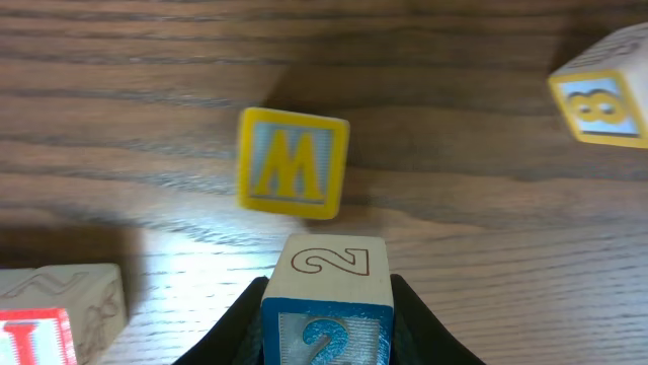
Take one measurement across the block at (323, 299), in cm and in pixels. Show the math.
Actual size ≈ 2.9 cm
Edges: (262, 299), (392, 299)
Size in the image = 392 − 262 = 130 px
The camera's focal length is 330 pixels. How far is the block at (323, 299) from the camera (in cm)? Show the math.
Distance from the camera = focal length × actual size ÷ size in the image = 330 × 2.9 ÷ 130 = 7.4 cm
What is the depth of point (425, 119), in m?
0.126
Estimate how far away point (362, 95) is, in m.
0.123
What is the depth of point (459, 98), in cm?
12.5
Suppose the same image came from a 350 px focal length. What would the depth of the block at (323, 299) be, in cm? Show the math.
Distance from the camera = focal length × actual size ÷ size in the image = 350 × 2.9 ÷ 130 = 7.8 cm
